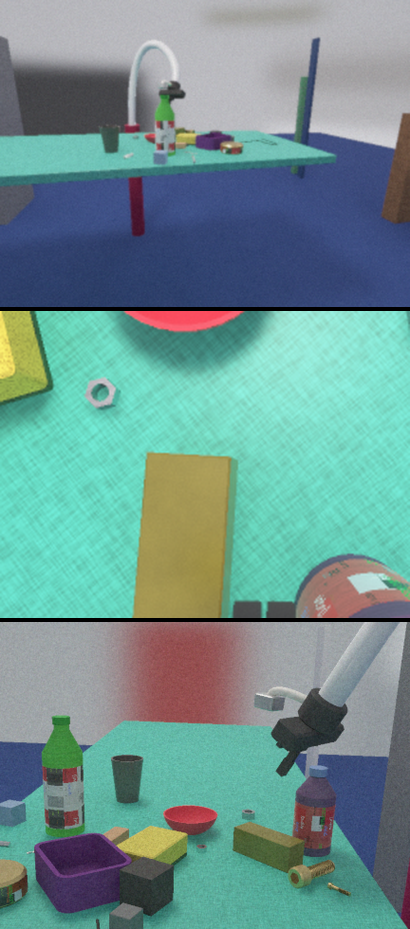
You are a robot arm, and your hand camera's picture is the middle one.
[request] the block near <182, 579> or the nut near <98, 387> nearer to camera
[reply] block
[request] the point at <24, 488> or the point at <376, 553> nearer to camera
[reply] point at <376, 553>
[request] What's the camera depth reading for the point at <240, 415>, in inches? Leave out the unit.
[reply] 9.3
